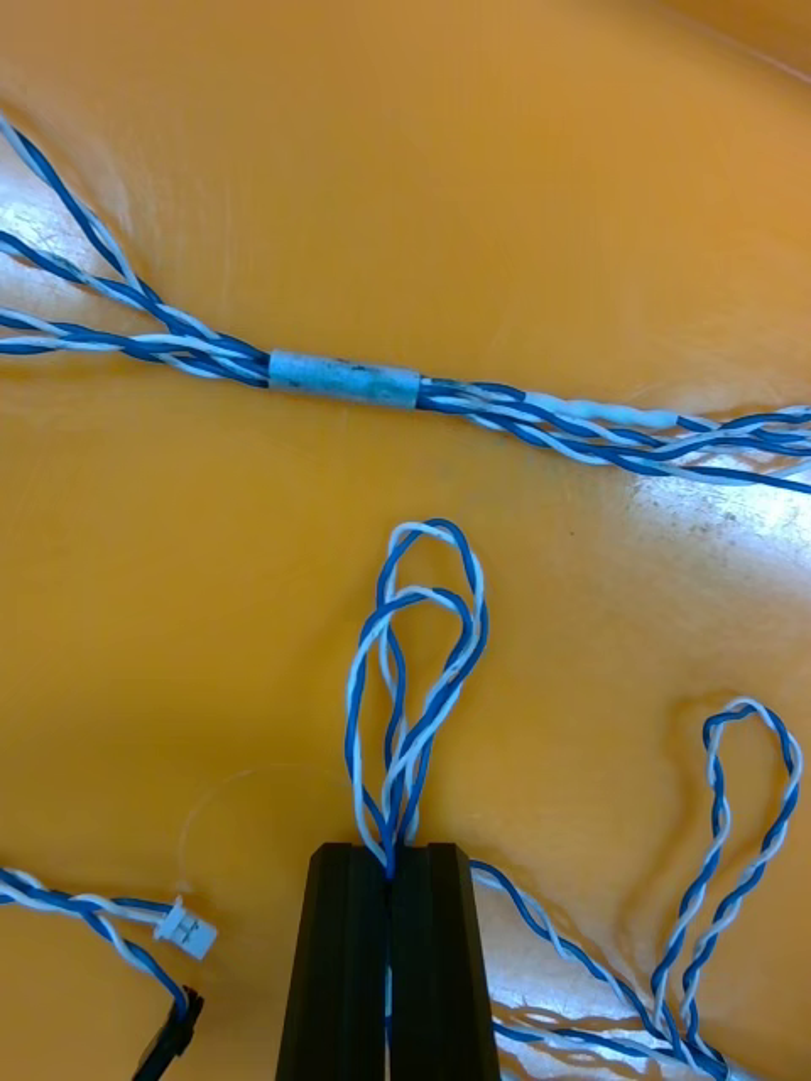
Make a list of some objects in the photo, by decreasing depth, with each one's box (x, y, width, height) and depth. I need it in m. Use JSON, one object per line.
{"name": "white connector", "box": [154, 897, 64, 64], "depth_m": 0.102}
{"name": "black connector", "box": [132, 986, 72, 95], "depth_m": 0.097}

